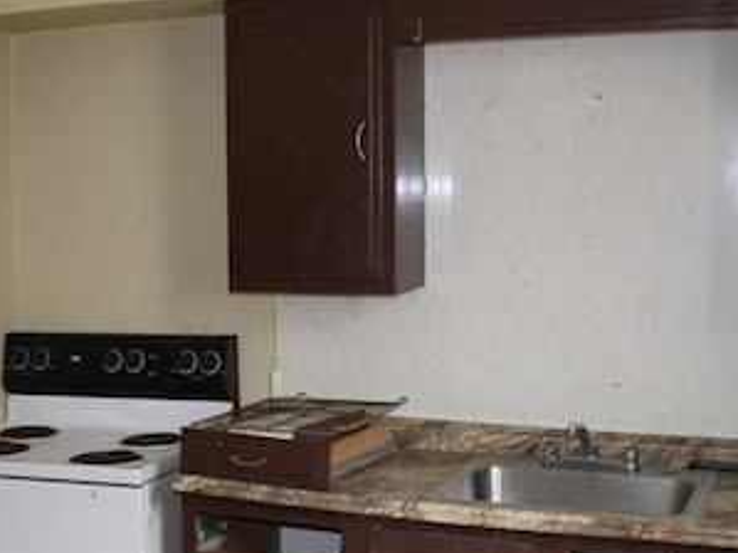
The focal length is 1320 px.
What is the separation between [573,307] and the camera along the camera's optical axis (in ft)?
11.4

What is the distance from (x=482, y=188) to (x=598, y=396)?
62 cm

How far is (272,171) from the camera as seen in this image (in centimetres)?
338

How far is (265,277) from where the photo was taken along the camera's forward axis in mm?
3411

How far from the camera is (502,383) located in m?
3.54

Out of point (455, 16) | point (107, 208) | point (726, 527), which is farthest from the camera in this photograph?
point (107, 208)

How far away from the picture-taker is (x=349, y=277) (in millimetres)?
3348

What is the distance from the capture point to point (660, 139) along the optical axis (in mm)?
3390

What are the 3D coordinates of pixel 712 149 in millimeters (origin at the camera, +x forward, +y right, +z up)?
(3350, 840, 309)

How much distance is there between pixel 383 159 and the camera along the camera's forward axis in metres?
3.30

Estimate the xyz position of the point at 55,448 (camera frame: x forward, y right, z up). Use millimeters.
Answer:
(3520, -854, -466)

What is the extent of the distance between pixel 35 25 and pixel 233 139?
0.79 m

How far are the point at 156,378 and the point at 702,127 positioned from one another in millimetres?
1627

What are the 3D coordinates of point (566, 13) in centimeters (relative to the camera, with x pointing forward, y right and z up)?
(320, 46, 62)

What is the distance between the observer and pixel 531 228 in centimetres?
351

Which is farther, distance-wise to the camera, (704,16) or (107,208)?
(107,208)

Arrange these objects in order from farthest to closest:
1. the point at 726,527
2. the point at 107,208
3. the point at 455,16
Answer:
the point at 107,208 → the point at 455,16 → the point at 726,527

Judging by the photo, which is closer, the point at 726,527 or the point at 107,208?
the point at 726,527

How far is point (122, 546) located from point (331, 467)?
1.93 ft

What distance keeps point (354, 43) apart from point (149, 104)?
79 centimetres

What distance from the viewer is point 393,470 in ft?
10.8

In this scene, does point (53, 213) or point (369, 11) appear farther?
point (53, 213)

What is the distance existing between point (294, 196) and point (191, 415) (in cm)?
79
